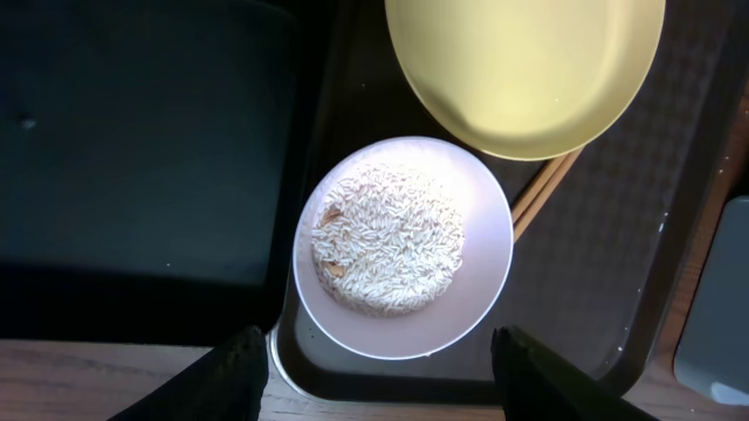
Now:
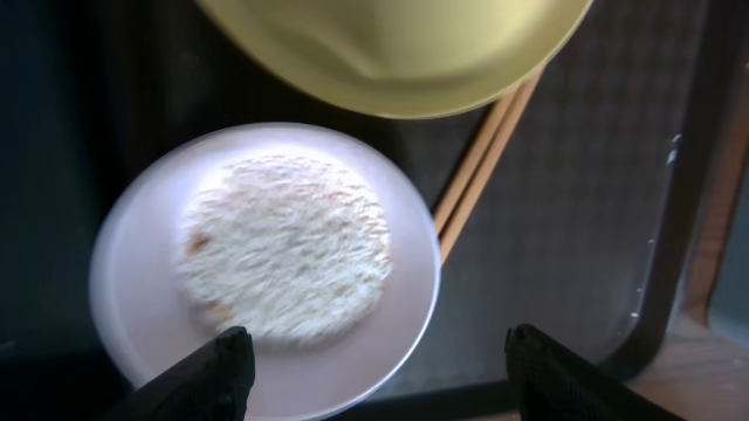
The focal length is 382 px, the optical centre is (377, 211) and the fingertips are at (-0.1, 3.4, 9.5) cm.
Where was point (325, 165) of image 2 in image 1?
[430, 178]
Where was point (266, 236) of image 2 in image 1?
[383, 220]
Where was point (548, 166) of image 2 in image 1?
[576, 216]
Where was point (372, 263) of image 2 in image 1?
[449, 257]
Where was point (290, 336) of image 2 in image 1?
[382, 300]
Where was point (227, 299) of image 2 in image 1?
[343, 262]
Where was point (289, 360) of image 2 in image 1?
[377, 319]
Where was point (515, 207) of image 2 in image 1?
[549, 241]
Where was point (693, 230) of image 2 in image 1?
[671, 287]
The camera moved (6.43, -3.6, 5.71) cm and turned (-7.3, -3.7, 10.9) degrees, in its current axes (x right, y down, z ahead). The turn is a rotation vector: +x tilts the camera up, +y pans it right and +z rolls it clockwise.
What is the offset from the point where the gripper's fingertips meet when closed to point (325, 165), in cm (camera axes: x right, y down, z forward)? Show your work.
In image 1: (430, 178)
Lens distortion: small
Without the rotation = (430, 178) rotated by (7.3, 3.7, -10.9) degrees = (445, 116)
Disparity in x = 445 - 325 = 120 px
Pixels from centre = 445 - 377 = 68 px
Depth = (focal length * move right - pixels from centre * move ahead) / disparity = (382 * 6.43 - 68 * 5.71) / 120 = (2456.26 - 388.28) / 120 = 2067.98 / 120 = 17.2 cm
Right of the camera = (x - centre x) * depth / focal length = (325 - 377) * 17.2 / 382 = -2.3 cm
Down from the camera = (y - centre y) * depth / focal length = (165 - 211) * 17.2 / 382 = -2.1 cm
From the fingertips = (right, down, depth) - fingertips = (-2.3, -2.1, 17.2) - (-0.1, 3.4, 9.5) = (-2.2, -5.5, 7.7) cm
Between the fingers? no
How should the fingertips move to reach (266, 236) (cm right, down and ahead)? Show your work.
In image 1: (383, 220)
Lens distortion: small
Without the rotation = (383, 220) rotated by (7.3, 3.7, -10.9) degrees = (405, 168)
Disparity in x = 405 - 266 = 139 px
Pixels from centre = 405 - 377 = 28 px
Depth = (focal length * move right - pixels from centre * move ahead) / disparity = (382 * 6.43 - 28 * 5.71) / 139 = (2456.26 - 159.88) / 139 = 2296.38 / 139 = 16.5 cm
Right of the camera = (x - centre x) * depth / focal length = (266 - 377) * 16.5 / 382 = -4.8 cm
Down from the camera = (y - centre y) * depth / focal length = (236 - 211) * 16.5 / 382 = 1.1 cm
From the fingertips = (right, down, depth) - fingertips = (-4.8, 1.1, 16.5) - (-0.1, 3.4, 9.5) = (-4.7, -2.3, 7.0) cm
Between the fingers? no
